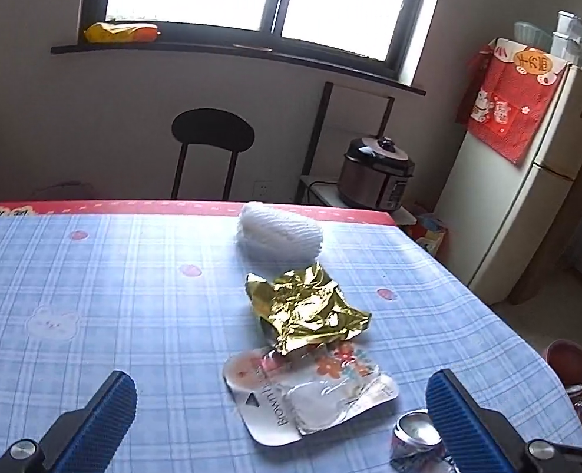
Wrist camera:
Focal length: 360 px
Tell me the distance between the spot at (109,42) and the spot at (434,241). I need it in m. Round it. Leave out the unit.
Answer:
1.64
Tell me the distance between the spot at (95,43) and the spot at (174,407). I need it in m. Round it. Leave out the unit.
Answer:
1.15
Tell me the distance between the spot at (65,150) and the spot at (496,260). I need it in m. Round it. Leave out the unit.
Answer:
1.91
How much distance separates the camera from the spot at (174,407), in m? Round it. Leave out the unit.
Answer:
0.29
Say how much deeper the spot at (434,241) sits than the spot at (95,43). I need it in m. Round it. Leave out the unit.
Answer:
0.78
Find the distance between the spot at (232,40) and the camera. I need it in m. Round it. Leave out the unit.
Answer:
1.25
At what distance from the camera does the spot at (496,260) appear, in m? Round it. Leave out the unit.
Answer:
1.57
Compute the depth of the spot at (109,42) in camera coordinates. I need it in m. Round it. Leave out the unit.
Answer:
0.95
